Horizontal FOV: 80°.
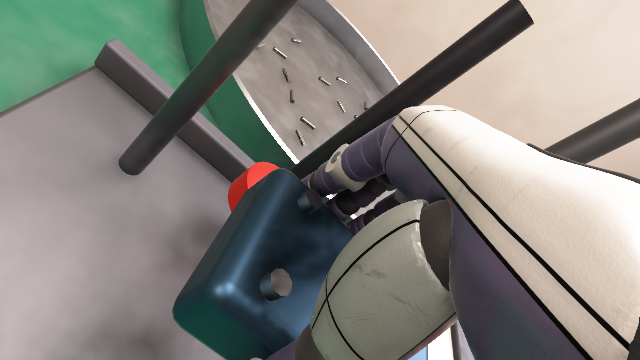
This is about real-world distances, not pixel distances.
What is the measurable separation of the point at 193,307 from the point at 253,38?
0.14 m

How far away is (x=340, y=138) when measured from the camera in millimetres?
229

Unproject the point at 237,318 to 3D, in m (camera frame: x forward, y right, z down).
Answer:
(0.125, -0.027, 0.046)

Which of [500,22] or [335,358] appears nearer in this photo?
[335,358]

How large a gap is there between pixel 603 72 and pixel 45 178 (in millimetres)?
2599

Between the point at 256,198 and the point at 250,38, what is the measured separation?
0.303 feet

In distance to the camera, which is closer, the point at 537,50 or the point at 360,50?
the point at 360,50

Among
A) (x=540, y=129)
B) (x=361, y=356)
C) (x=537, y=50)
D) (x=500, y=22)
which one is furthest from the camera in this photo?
(x=540, y=129)

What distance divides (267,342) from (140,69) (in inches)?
9.95

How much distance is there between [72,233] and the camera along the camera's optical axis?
22.6 cm

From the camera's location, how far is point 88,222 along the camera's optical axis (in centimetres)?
23.6

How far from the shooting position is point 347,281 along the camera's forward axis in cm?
8.8

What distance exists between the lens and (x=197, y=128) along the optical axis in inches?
12.48

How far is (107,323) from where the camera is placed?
0.707 ft

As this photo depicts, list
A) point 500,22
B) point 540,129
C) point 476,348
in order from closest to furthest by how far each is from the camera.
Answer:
point 476,348, point 500,22, point 540,129

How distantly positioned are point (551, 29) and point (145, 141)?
2.34 m

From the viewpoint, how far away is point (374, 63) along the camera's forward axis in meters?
0.85

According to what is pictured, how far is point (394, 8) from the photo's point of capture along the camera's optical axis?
6.849ft

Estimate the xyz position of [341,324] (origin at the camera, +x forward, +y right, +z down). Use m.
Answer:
(0.088, 0.005, 0.034)

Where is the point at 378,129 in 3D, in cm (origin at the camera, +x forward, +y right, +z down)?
(14.3, 2.2, -1.9)

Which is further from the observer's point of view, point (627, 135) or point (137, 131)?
point (137, 131)

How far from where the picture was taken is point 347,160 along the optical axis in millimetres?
158

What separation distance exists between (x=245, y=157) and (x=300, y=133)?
170mm
